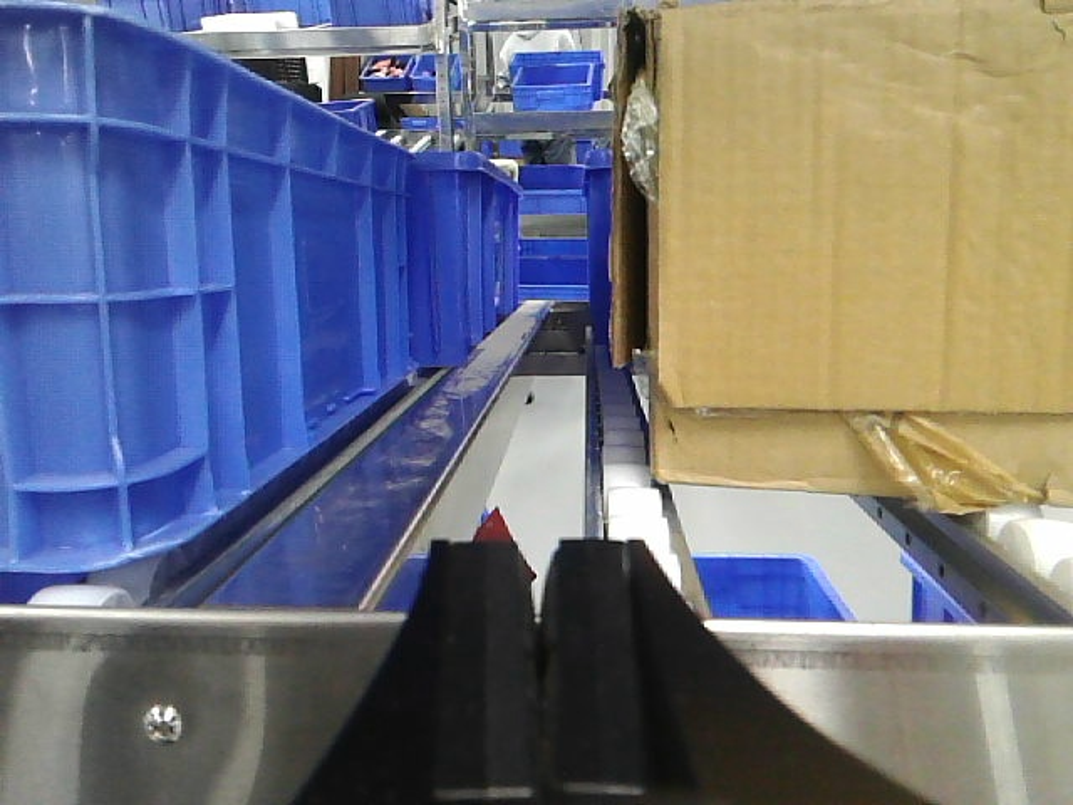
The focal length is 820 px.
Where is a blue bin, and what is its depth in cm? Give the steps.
Pixel: (207, 314)
Edges: (206, 51), (206, 525)
Size in pixels = 525 - 51 = 474 px
Real size: about 16.2 cm
Depth = focal length * real size / size in pixels = 820 * 16.2 / 474 = 28.0 cm
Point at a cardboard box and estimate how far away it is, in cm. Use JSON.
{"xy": [855, 242], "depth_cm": 32.0}
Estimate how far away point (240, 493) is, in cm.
30.4
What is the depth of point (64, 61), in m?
0.235
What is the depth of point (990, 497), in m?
0.335
